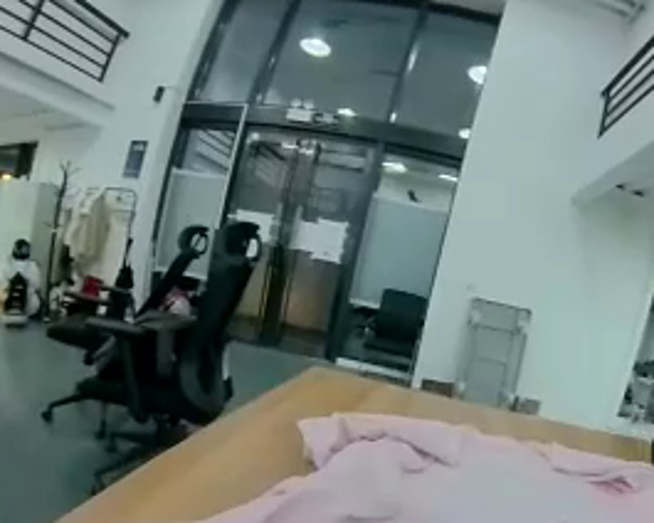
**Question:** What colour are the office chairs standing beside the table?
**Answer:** The office chairs are black.

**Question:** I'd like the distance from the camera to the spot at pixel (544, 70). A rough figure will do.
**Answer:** 3.6 metres

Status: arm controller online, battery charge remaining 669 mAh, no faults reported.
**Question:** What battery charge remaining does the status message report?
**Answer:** 669 mAh.

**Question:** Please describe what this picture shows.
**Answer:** The picture shows a bright, tilted view of an indoor space with a cloth on a wooden table, office chairs beside it, and tall glass doors and windows behind.

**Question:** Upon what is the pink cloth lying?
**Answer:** On the wooden table.

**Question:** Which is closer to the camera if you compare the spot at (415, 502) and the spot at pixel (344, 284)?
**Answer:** the spot at (415, 502)

